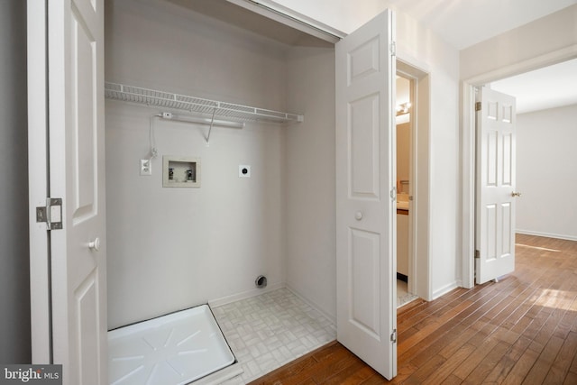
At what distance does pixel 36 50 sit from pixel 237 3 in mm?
1018

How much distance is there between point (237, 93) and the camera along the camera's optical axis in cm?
218

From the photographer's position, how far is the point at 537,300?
218 cm

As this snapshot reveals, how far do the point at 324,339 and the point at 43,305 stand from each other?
5.22 ft

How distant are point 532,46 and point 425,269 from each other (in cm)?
212

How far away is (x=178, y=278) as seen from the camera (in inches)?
77.9

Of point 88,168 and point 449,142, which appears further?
point 449,142

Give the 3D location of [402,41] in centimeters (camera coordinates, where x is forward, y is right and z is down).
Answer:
(194, 95, -125)

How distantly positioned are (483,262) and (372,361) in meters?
1.91

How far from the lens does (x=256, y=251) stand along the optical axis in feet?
7.70

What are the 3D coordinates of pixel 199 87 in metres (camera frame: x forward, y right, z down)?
(2.01, -0.76, -0.90)

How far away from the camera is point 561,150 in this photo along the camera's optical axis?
4.35m

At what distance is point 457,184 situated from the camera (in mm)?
2420

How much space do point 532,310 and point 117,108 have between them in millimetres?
3751

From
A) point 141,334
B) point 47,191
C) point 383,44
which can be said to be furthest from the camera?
point 141,334

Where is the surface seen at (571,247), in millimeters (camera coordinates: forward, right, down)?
(3820, 4627, 900)

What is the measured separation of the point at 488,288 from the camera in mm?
2428

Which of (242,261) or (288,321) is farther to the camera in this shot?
(242,261)

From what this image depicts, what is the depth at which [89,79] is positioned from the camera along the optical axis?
889 millimetres

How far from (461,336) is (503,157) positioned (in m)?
2.04

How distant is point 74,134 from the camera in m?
0.73

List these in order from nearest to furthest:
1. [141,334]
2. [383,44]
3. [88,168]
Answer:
[88,168], [383,44], [141,334]

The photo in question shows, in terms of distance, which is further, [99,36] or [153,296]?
[153,296]
